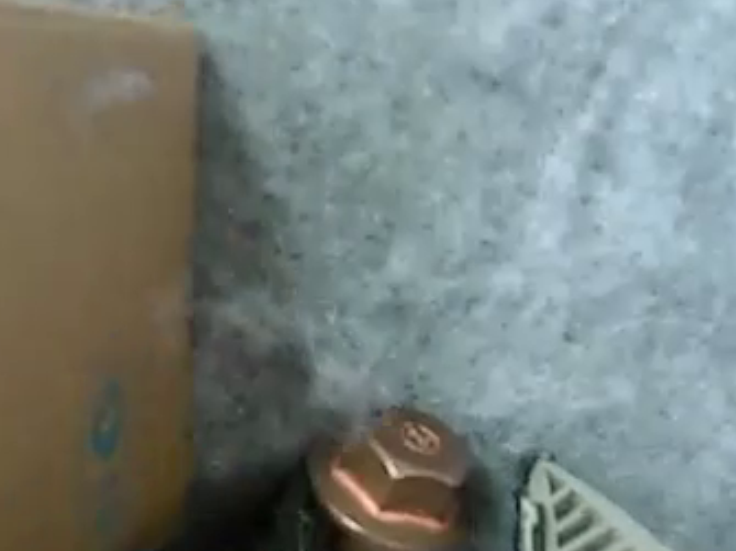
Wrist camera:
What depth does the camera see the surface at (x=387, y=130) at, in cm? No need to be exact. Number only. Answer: 12
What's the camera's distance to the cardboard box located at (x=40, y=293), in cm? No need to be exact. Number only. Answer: 9
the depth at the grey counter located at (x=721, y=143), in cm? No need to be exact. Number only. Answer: 11
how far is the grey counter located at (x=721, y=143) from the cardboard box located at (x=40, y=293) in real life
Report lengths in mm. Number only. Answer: 73
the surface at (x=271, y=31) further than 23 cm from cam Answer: No.
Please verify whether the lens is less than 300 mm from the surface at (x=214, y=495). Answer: Yes.
